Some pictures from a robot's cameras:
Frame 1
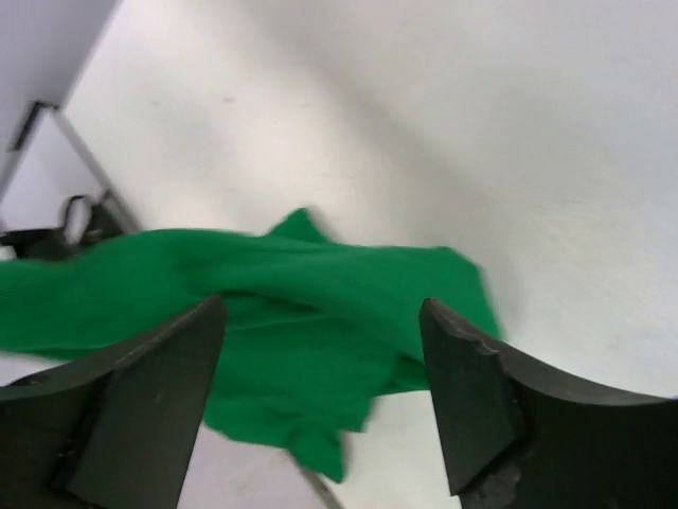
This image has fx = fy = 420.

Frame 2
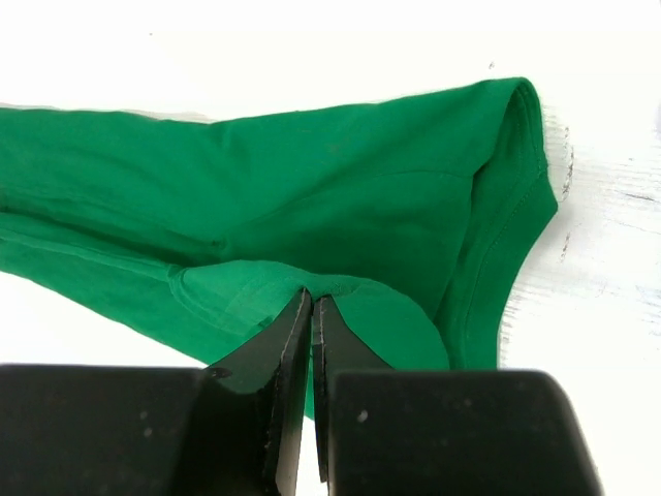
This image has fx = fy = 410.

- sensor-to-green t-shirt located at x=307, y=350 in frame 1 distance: 39.0 cm
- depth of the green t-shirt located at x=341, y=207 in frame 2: 25.7 cm
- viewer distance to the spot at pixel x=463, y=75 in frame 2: 21.5 cm
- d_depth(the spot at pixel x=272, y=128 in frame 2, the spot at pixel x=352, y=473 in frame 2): 24.6 cm
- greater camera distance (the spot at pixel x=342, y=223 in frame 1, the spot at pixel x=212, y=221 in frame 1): the spot at pixel x=212, y=221 in frame 1
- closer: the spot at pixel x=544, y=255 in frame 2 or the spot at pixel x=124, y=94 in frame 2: the spot at pixel x=544, y=255 in frame 2
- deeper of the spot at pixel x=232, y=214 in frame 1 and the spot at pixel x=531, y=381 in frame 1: the spot at pixel x=232, y=214 in frame 1
